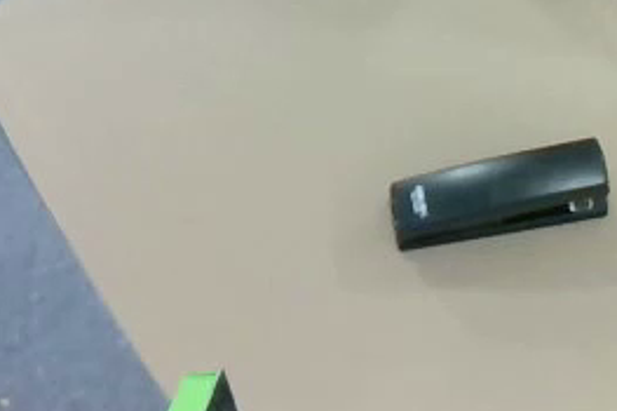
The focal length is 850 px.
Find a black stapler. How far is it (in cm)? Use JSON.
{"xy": [547, 186], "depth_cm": 43.2}
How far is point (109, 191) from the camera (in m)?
0.486
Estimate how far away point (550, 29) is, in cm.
51.9
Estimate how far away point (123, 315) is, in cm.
45.8
